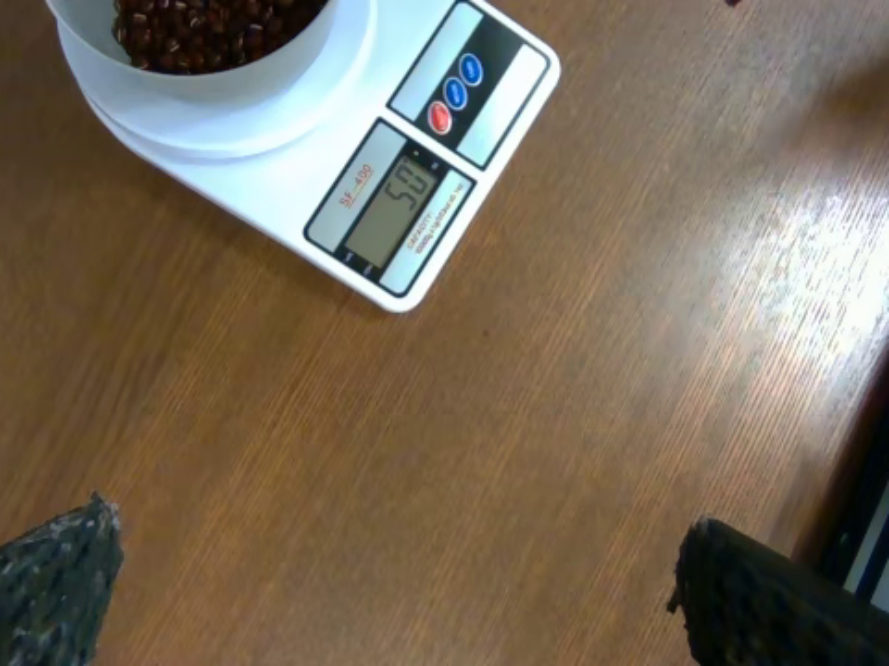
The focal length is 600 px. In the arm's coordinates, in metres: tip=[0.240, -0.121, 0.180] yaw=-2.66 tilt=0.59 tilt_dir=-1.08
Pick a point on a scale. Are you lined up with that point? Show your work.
Scale: at (352, 163)
Going straight down, the gripper lands at: (408, 459)
Error right in the image ≈ -0.026 m
Error up in the image ≈ 0.136 m
Image right, in the arm's axes = (cos(yaw), sin(yaw)) = (cos(-2.66), sin(-2.66)) = (-0.886, -0.463)
Image up, in the arm's axes = (-sin(yaw), cos(yaw)) = (0.463, -0.886)
Move = error right · image right + error up · image up = -0.026 · (-0.886, -0.463) + 0.136 · (0.463, -0.886) = (0.086, -0.108) m
New position = tip + move = (0.240, -0.121) + (0.086, -0.108) = (0.326, -0.229) m
Distance to move = √(0.086² + (-0.108)²) = 0.138 m
Lined up (within 0.02 m)? 0.138 ≥ 0.02, so no
